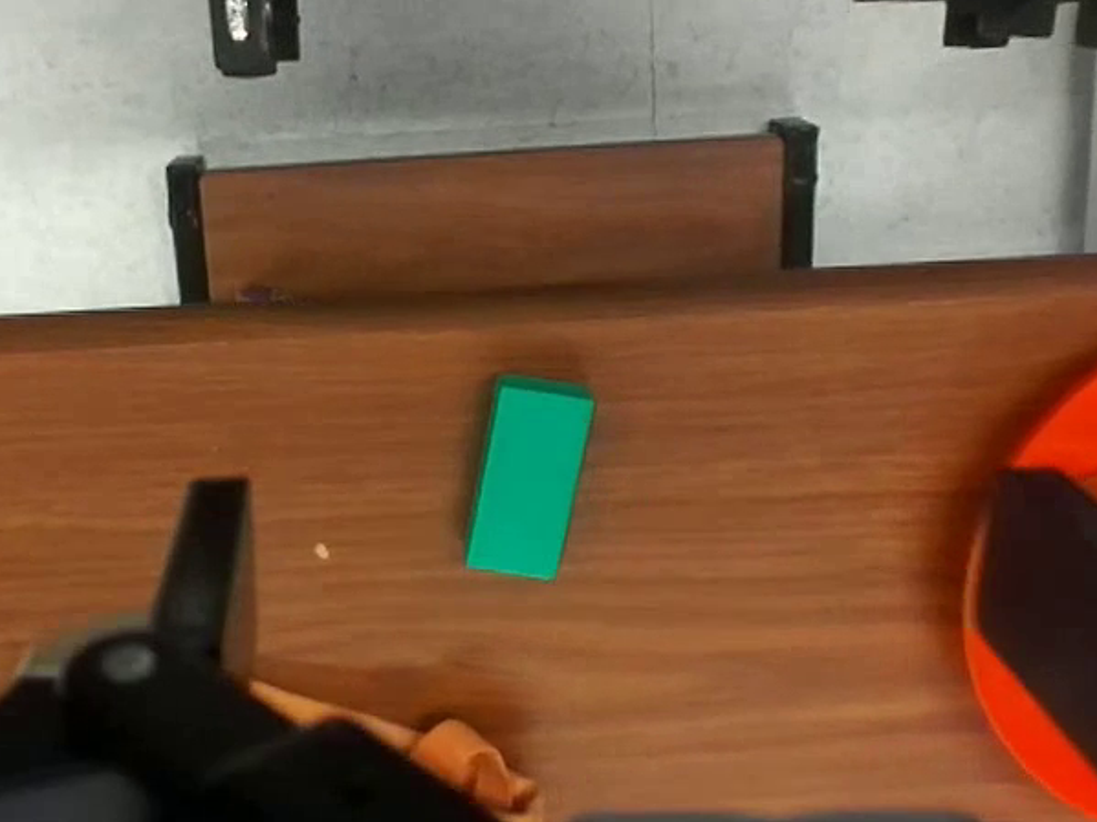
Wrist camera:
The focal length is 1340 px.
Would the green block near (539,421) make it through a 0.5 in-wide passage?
no
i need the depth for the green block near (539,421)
approximately 0.415 m
